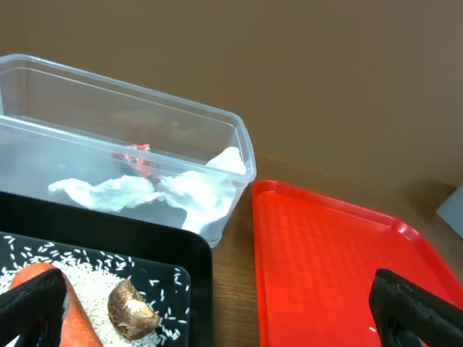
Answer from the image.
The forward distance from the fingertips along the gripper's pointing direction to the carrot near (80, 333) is 68 mm.
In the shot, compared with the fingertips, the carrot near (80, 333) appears lower.
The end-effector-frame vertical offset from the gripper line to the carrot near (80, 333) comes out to 115 mm down.
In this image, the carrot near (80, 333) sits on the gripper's left.
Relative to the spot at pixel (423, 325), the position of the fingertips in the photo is higher.
